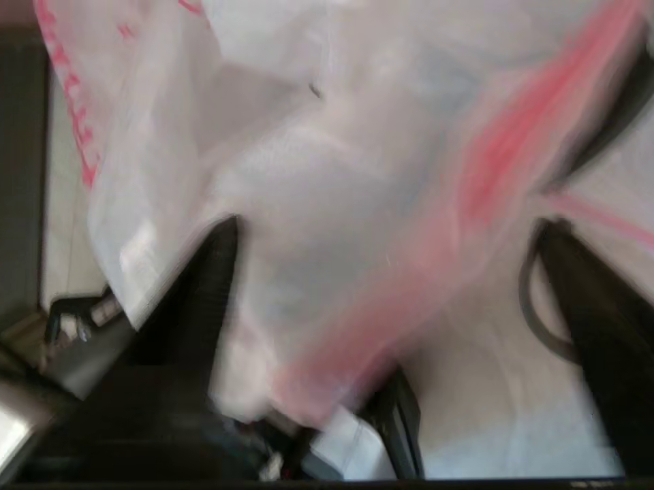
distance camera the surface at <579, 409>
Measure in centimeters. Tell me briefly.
From the lens, the surface at <579, 409> is about 60.8 cm away.
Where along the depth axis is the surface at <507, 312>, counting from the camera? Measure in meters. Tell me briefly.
The surface at <507, 312> sits 0.588 m from the camera.
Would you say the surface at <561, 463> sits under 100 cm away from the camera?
Yes
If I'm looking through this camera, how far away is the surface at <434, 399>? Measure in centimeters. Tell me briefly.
The range from the camera to the surface at <434, 399> is 71.1 cm.
